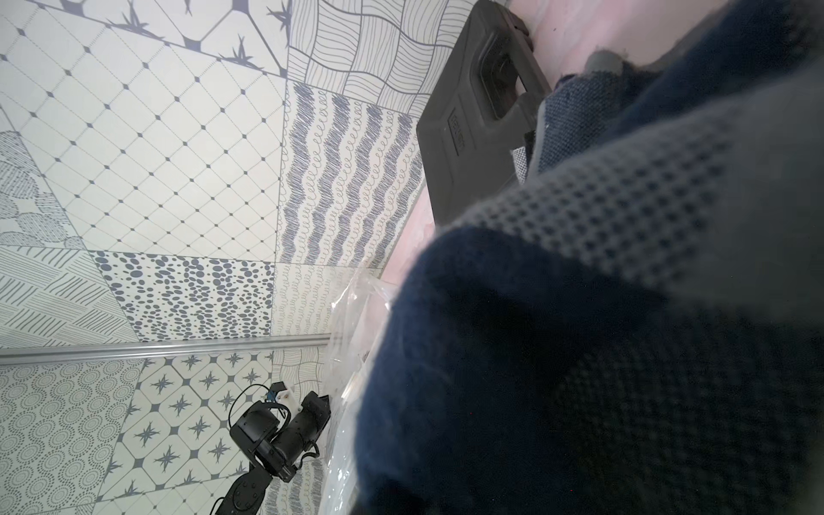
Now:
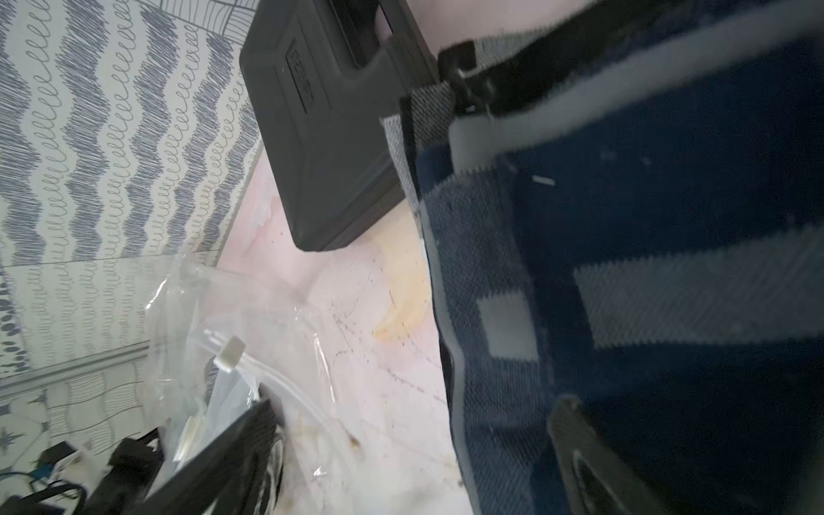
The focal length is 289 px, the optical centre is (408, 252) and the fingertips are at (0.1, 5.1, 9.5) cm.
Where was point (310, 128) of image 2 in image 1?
[460, 165]
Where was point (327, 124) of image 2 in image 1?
[472, 161]
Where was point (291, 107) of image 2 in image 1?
[448, 153]
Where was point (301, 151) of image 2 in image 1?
[452, 183]
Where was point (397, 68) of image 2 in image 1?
[525, 114]
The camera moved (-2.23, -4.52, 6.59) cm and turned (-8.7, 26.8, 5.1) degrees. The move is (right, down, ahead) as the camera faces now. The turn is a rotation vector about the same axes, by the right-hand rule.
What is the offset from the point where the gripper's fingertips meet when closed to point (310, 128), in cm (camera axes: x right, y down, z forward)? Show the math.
In image 1: (460, 165)
Lens distortion: small, but non-square pixels can throw off triangulation
Depth by eye ≈ 24.4 cm
Right of the camera ≈ -8.2 cm
Down from the camera ≈ -9.8 cm
Offset = (right, down, depth) - fingertips = (-8.2, -9.8, 24.4) - (0.1, 5.1, 9.5) = (-8.3, -14.9, 14.9) cm
Would closing now pinch that exact spot? no
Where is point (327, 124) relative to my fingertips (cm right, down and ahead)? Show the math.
In image 1: (472, 161)
Lens distortion: small
With the camera's turn undone = (472, 161) rotated by (8.7, -26.8, -5.1) degrees = (323, 108)
Parallax in y = 108 - 124 = -16 px
Pixels from centre = 108 - 252 = -144 px
Depth = (focal length × move down - pixels from centre × move ahead) / parallax = (289 × (-4.52) - (-144) × 6.59) / (-16) = (-1306.28 - (-948.96)) / (-16) = -357.32 / (-16) = 22.3 cm
Right of the camera ≈ -6.2 cm
Down from the camera ≈ -9.2 cm
Offset = (right, down, depth) - fingertips = (-6.2, -9.2, 22.3) - (0.1, 5.1, 9.5) = (-6.3, -14.3, 12.8) cm
Would closing now pinch that exact spot? no
